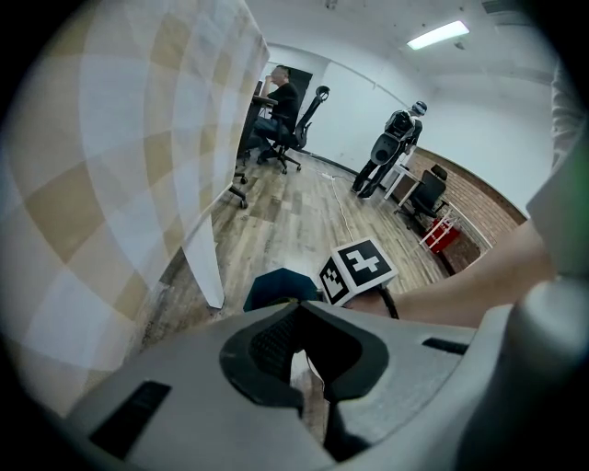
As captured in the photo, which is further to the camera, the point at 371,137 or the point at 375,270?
the point at 371,137

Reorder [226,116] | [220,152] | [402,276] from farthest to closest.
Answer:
1. [402,276]
2. [220,152]
3. [226,116]

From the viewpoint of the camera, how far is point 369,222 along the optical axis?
1.56 m

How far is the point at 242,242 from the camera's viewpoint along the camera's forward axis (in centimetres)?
78.0

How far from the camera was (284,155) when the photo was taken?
181.0cm

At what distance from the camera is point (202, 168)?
14.5 centimetres

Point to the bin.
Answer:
[273,283]

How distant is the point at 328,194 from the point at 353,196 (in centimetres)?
55.8

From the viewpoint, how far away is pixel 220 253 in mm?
681

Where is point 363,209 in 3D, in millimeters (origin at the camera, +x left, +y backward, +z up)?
(-908, -1764, 321)

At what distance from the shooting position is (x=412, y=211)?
2219 millimetres

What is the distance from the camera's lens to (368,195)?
2069mm

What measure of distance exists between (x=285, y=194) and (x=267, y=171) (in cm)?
53.5

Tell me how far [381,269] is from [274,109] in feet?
6.24

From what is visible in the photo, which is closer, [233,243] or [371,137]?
[233,243]

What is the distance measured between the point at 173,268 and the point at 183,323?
0.27 meters

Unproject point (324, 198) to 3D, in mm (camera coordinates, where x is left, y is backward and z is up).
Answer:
(-334, -1589, 409)

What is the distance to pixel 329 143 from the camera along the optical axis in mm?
2791
